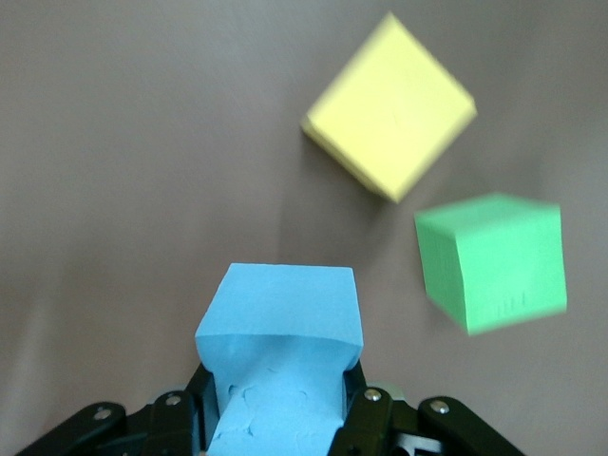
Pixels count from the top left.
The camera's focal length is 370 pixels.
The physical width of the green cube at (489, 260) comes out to 0.082 metres.
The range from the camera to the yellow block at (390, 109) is 0.179 metres.
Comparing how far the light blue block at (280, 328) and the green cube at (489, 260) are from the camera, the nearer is the light blue block.
